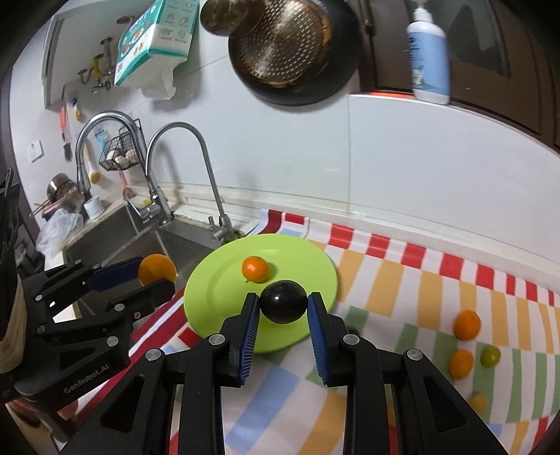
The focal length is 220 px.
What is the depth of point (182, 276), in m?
0.378
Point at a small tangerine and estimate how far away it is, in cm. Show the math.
Pixel: (255, 268)
Opposite edges: (241, 269), (270, 269)
Size in the image = 270 - 241 = 29 px
Physical size ~ 4.1 cm
Distance from the camera = focal length * physical size / size in the image = 220 * 4.1 / 29 = 31.1 cm
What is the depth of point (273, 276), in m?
0.326
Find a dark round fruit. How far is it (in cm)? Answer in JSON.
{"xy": [283, 305], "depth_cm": 11.6}
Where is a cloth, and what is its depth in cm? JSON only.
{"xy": [402, 300], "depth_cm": 26.0}
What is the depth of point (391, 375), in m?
0.063
